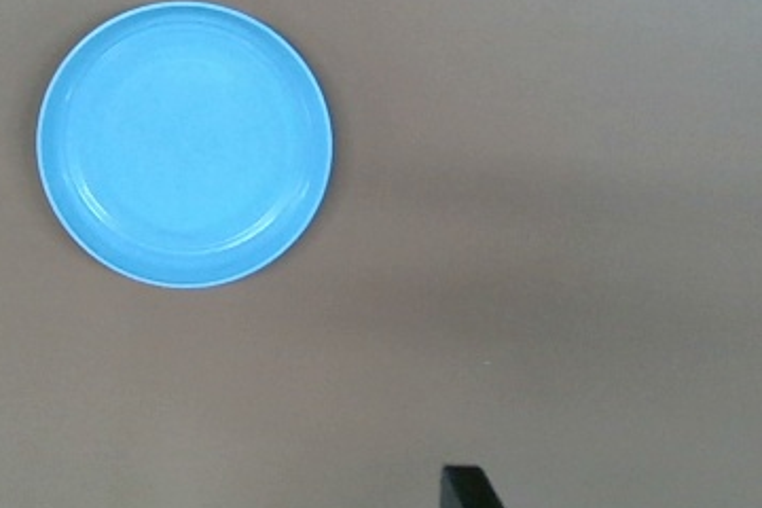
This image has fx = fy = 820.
In tool coordinates, the vertical delta from the gripper's pointing axis to the light-blue plate seen at <183, 142> is four centimetres up.
To line up with the light-blue plate seen at <183, 142>, the gripper must shift left.
Along where the gripper points, the separation between its tips and the light-blue plate seen at <183, 142> is forty-two centimetres.
